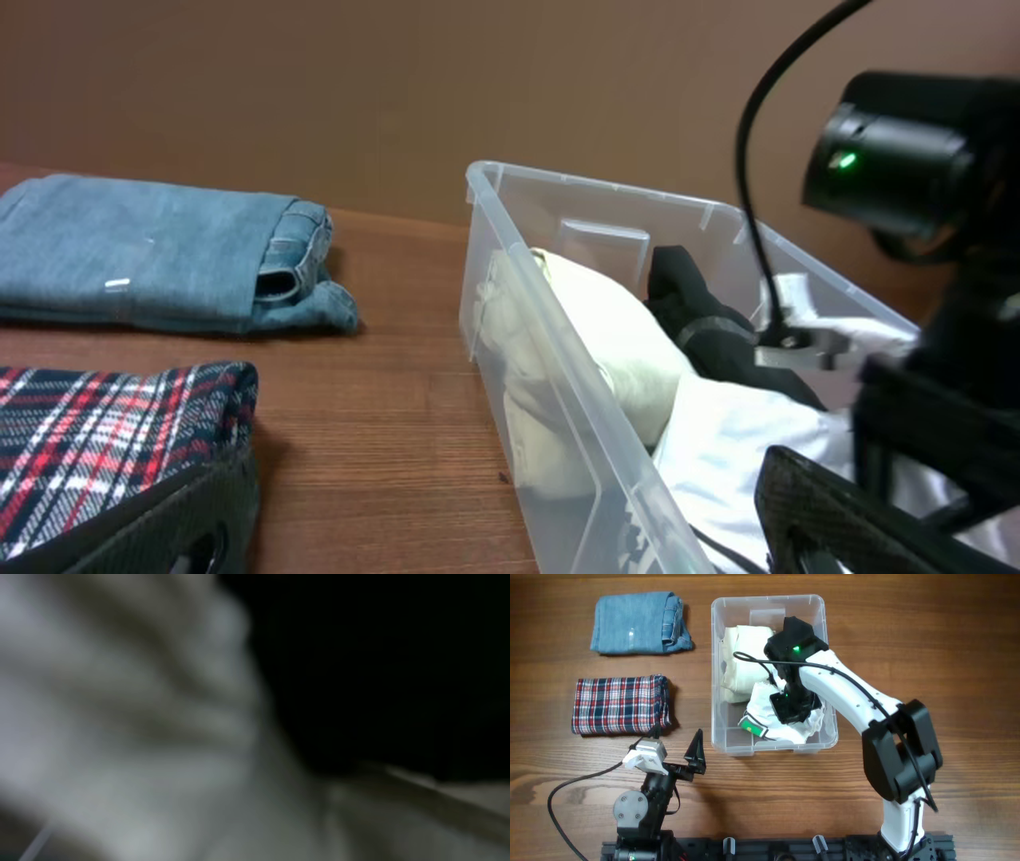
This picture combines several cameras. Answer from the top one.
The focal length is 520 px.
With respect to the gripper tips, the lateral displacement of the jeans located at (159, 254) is 0.245 m to the left.
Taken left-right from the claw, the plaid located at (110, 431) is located 0.170 m to the left.
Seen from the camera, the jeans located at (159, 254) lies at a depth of 0.357 m.
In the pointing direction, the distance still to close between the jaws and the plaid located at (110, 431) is 0.098 m.
